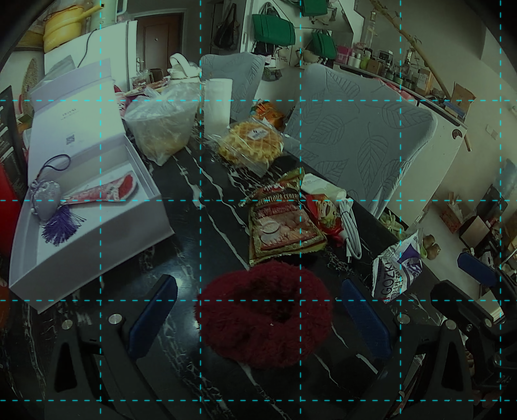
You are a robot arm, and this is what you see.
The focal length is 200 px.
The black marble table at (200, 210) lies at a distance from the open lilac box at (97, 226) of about 13.1 centimetres.
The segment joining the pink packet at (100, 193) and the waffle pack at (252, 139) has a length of 24.8 centimetres.
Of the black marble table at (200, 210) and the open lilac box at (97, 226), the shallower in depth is the open lilac box.
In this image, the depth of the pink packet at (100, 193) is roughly 22.7 centimetres.
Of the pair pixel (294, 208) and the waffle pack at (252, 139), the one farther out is the waffle pack at (252, 139).
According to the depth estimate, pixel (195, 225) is 22.6 centimetres from the camera.
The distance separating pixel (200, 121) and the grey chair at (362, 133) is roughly 43.0 centimetres.
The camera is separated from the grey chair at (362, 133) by 45.0 centimetres.
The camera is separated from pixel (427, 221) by 143.9 centimetres.
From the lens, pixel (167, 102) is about 27.6 centimetres away.
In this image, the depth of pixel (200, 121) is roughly 44.6 centimetres.
